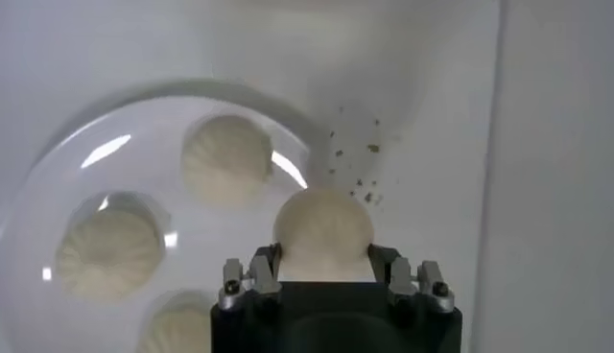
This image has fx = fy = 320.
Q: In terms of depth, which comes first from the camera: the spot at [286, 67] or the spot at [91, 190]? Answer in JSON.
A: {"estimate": "spot at [91, 190]"}
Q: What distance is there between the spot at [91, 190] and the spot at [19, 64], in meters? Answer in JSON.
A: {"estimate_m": 0.132}
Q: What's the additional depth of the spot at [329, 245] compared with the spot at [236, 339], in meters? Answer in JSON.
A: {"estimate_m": 0.102}
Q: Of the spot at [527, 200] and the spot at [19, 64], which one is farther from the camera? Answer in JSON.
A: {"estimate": "spot at [527, 200]"}
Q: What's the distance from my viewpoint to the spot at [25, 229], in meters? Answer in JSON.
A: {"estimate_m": 0.277}
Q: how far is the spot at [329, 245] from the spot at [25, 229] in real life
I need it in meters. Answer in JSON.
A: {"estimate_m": 0.271}
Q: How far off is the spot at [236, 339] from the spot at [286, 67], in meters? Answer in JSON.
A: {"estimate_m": 0.284}
